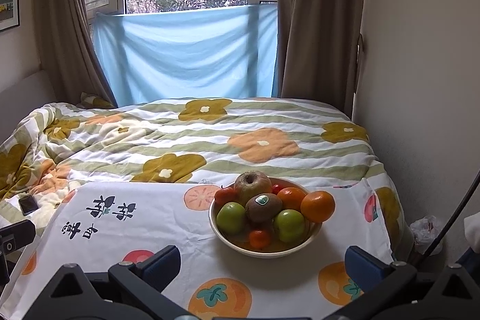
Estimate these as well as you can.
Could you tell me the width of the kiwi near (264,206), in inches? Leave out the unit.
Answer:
2.5
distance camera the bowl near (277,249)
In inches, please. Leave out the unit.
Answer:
16.2
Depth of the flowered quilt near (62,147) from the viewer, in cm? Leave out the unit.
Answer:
98.0
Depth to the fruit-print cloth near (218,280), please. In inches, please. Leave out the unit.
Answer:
14.8
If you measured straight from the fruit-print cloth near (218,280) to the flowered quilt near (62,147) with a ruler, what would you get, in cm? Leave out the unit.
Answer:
115.3
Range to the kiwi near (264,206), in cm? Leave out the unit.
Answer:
41.3
